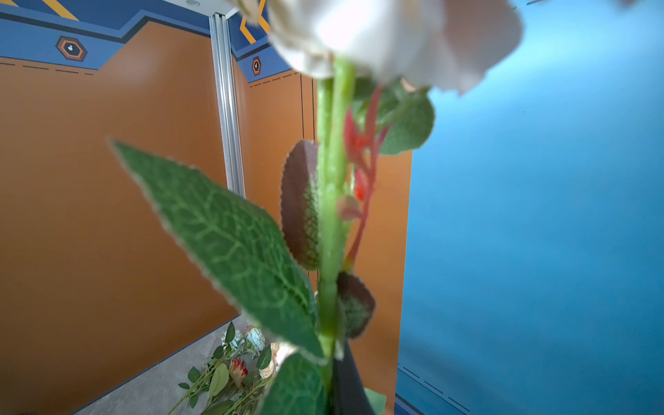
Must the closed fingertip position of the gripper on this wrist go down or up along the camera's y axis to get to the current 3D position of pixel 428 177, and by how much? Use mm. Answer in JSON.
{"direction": "up", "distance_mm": 91}

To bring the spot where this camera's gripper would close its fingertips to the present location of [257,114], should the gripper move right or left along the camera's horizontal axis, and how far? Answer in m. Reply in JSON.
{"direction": "left", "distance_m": 0.200}

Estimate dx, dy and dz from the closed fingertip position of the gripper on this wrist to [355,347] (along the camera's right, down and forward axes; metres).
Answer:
(0.079, 0.296, 0.504)

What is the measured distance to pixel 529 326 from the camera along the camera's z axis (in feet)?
1.10

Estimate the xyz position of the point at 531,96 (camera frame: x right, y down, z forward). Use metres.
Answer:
(0.255, -0.122, 0.286)

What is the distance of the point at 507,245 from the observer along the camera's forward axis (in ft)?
1.09

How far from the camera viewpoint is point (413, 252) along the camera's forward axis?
0.44 metres

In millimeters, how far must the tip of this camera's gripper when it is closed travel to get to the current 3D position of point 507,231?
351

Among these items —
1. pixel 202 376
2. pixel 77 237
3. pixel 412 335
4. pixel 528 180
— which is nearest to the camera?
pixel 528 180

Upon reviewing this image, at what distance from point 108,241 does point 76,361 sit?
29.4 centimetres

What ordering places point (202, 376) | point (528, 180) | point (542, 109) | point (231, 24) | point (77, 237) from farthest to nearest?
point (231, 24), point (202, 376), point (77, 237), point (528, 180), point (542, 109)

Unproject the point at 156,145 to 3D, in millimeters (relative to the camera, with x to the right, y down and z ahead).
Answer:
(-467, -147, 645)

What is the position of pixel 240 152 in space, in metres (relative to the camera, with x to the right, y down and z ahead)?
(-0.287, -0.160, 0.791)

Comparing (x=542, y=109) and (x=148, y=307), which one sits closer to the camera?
(x=542, y=109)

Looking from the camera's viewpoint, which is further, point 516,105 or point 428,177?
point 428,177

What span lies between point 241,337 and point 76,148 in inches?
24.19

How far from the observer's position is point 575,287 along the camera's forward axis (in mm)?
295

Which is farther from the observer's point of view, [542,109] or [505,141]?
[505,141]

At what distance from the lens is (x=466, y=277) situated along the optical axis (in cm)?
38.1

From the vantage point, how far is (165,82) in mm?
637

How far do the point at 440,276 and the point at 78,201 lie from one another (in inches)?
31.90

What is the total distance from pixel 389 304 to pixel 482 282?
0.20 meters

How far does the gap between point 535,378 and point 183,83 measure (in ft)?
3.18

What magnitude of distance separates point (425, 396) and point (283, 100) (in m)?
0.70

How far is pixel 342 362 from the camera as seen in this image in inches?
2.81

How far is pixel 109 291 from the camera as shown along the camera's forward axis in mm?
620

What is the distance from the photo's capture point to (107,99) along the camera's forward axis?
0.56m
